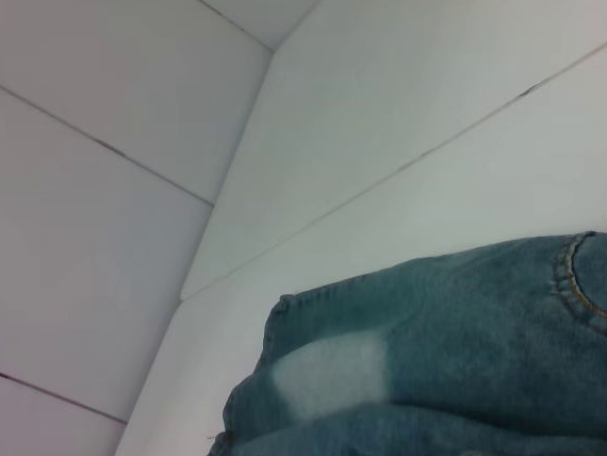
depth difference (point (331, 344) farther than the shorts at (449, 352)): 0.126 meters
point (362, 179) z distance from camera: 0.644 meters
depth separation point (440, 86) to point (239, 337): 0.126 meters
